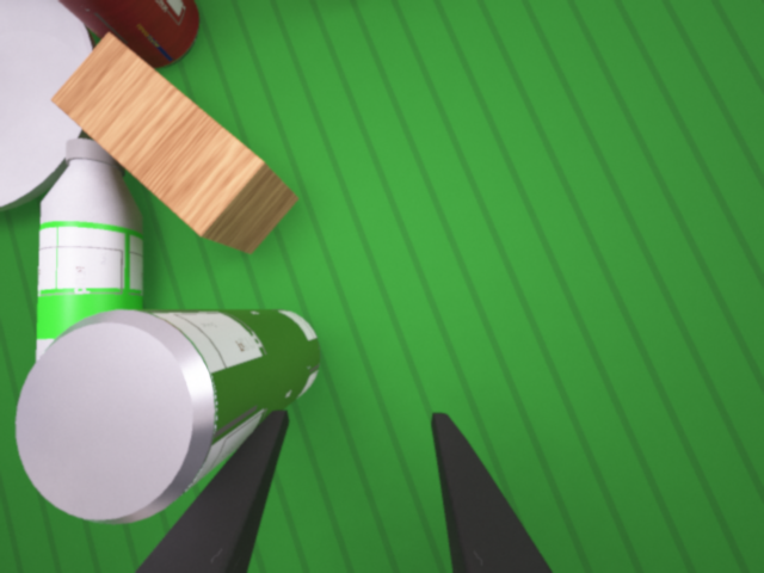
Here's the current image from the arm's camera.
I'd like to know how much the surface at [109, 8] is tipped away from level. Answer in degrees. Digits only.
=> 90
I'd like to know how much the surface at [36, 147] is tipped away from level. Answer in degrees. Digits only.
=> 0
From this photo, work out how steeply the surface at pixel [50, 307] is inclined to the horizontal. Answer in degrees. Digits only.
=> 0
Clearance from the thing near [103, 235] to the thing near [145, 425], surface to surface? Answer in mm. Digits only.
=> 57
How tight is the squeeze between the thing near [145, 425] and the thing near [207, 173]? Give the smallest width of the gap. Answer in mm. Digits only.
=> 43
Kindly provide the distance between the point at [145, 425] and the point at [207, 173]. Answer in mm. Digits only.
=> 133
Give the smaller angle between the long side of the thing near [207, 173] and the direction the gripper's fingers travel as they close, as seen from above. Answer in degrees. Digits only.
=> 39
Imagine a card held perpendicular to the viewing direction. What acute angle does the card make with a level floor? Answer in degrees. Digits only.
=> 6
